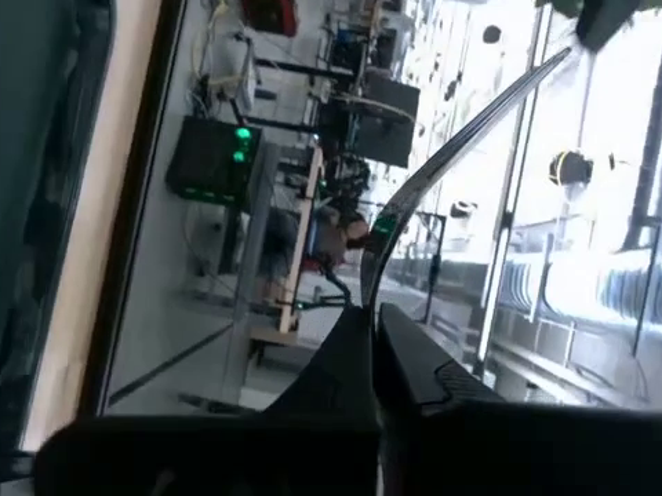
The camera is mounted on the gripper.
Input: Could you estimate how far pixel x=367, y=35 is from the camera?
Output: The range from the camera to pixel x=367, y=35 is 366.0 cm.
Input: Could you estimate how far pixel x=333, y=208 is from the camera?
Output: The range from the camera to pixel x=333, y=208 is 280.1 cm.
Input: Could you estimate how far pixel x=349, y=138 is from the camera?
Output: The range from the camera to pixel x=349, y=138 is 281.4 cm.
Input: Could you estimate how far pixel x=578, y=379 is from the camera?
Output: The range from the camera to pixel x=578, y=379 is 324.6 cm.
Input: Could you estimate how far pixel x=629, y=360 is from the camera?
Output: The range from the camera to pixel x=629, y=360 is 299.4 cm.
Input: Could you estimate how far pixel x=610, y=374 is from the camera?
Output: The range from the camera to pixel x=610, y=374 is 307.5 cm.
